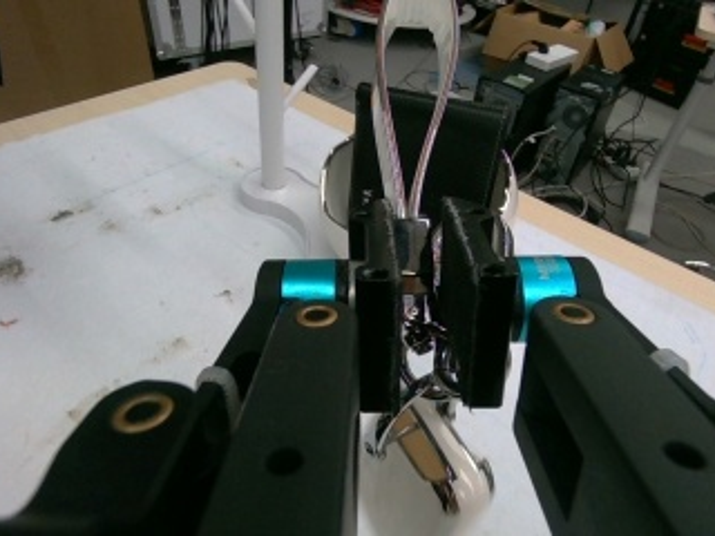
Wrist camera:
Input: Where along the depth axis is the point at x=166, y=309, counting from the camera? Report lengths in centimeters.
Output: ~33.9 cm
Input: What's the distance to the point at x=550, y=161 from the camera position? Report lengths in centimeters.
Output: ~163.7 cm
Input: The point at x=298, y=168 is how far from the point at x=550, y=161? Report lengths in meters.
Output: ~1.388 m
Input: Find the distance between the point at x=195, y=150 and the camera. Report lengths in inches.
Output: ~19.4 in
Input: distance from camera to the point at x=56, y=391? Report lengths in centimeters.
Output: ~28.7 cm
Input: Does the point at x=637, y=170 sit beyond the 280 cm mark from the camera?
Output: nope
